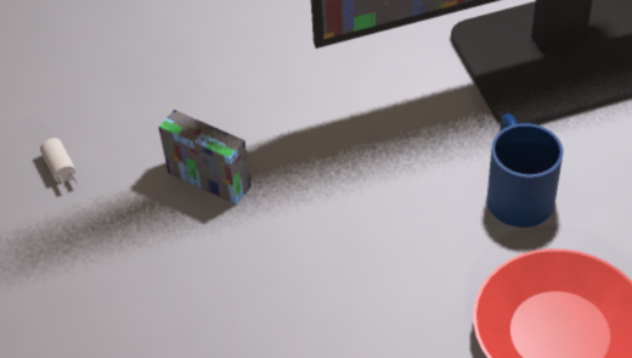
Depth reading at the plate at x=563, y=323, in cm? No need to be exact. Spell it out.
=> one hundred seventeen centimetres
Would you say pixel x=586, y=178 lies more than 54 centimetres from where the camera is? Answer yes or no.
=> yes
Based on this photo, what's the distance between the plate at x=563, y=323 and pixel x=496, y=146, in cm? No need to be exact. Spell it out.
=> eighteen centimetres
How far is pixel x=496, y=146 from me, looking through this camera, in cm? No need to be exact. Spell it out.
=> one hundred twenty-three centimetres
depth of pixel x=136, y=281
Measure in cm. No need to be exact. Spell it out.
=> one hundred twenty-three centimetres
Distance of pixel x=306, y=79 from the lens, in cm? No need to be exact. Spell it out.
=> one hundred thirty-nine centimetres
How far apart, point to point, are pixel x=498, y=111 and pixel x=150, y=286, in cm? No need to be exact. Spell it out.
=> forty-one centimetres
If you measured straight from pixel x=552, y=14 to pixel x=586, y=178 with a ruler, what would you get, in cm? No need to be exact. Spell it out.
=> nineteen centimetres
